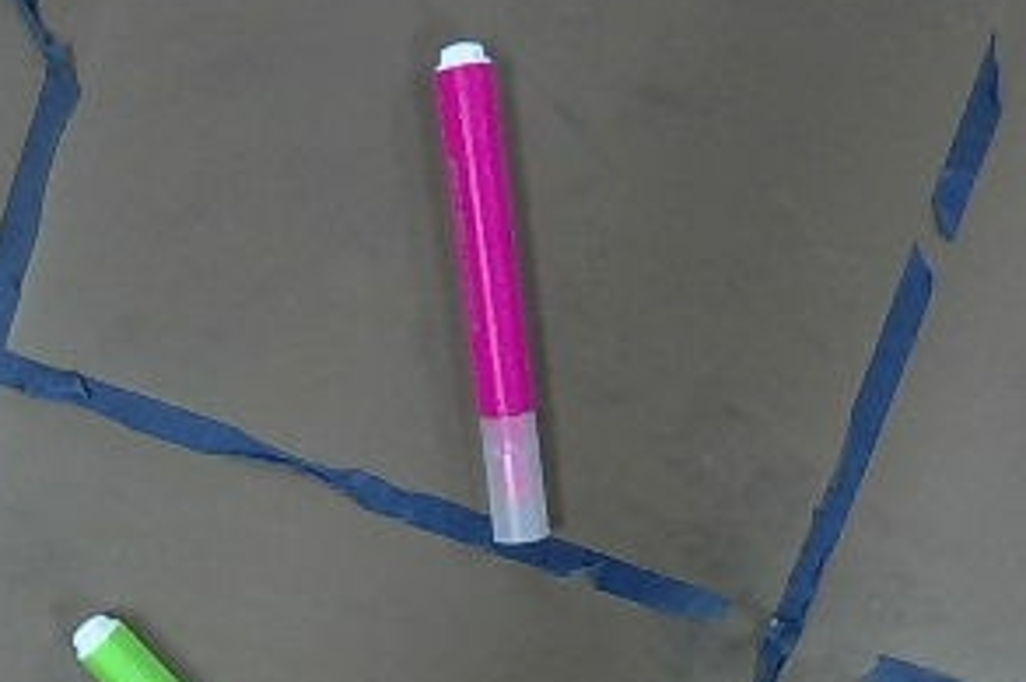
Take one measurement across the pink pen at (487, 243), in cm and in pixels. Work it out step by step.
Physical span: about 13.3 cm
Edge pixels: (461, 42), (525, 538)
Apparent span = sqrt((525 - 461)^2 + (538 - 42)^2) = 500 px
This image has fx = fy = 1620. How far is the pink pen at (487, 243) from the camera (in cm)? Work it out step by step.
Distance = focal length * physical span / apparent span = 1620 * 13.3 / 500 = 43.1 cm
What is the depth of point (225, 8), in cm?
43.0
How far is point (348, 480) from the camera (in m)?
0.451
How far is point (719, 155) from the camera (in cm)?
44.3
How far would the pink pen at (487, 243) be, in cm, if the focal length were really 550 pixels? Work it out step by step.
Distance = focal length * physical span / apparent span = 550 * 13.3 / 500 = 14.6 cm
